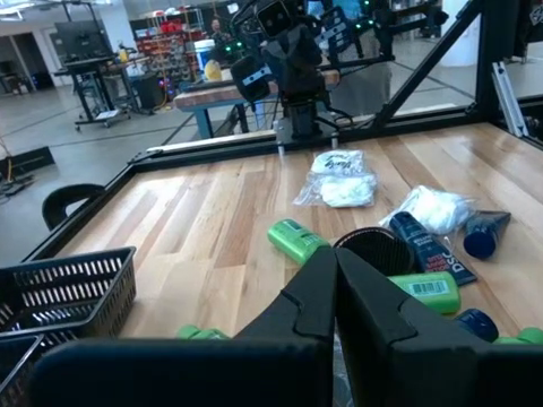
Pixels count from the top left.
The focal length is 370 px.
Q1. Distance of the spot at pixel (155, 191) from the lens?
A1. 26.7in

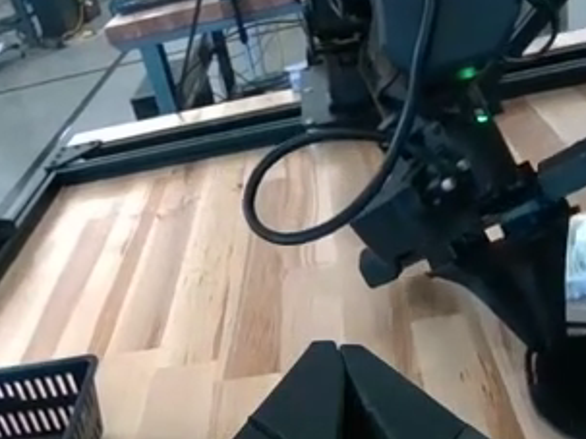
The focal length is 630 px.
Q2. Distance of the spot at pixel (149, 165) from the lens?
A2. 29.4in

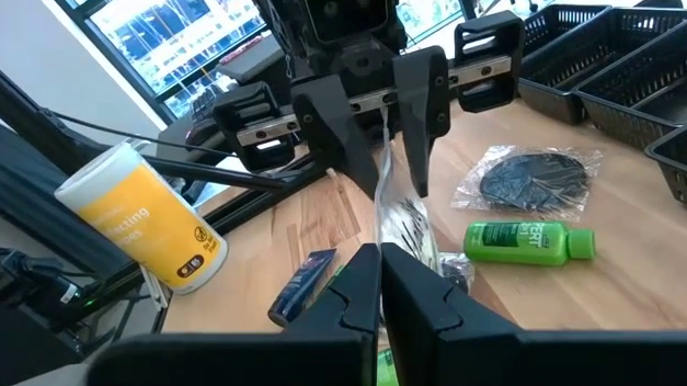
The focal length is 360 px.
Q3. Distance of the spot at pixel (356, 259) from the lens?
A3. 3.6in

